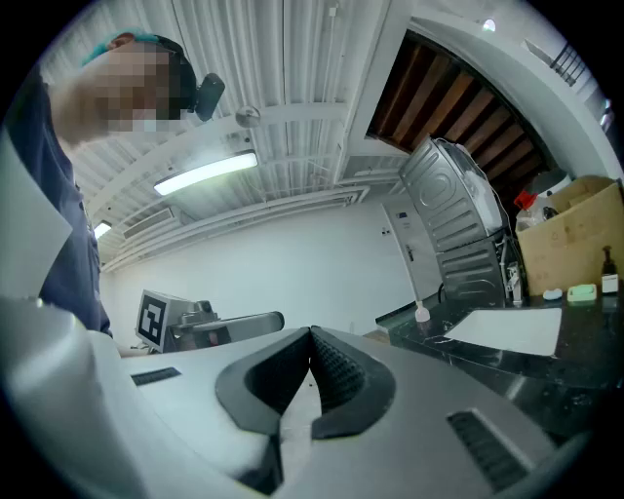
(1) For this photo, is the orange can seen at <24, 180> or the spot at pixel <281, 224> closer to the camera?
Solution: Can't see any orange can.
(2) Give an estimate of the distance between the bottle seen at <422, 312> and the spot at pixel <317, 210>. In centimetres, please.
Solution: 236 centimeters.
